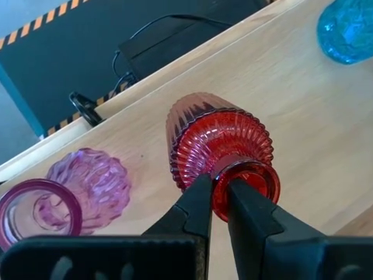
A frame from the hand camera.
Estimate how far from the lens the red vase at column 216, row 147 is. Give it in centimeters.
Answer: 11.2
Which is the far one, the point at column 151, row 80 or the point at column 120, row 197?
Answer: point at column 151, row 80
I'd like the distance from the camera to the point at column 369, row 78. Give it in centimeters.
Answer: 24.4
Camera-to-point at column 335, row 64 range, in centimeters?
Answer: 24.1
